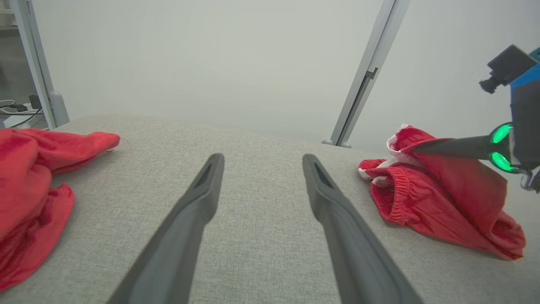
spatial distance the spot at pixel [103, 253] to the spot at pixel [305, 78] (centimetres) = 62
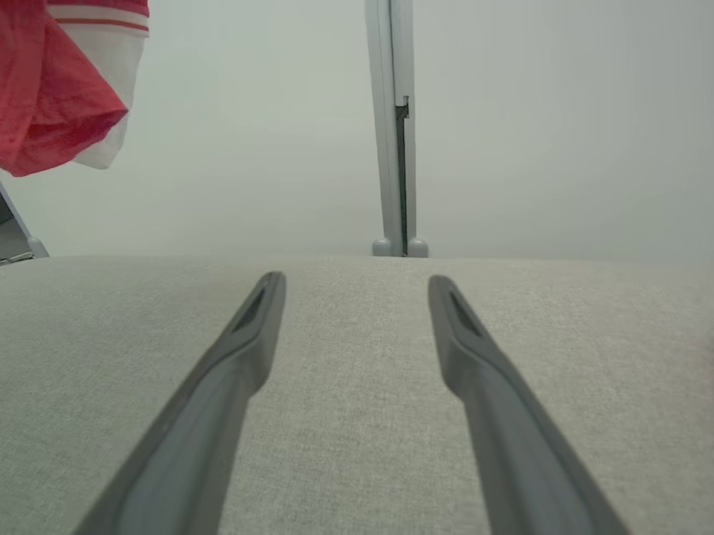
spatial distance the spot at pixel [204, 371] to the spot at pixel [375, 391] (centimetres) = 20
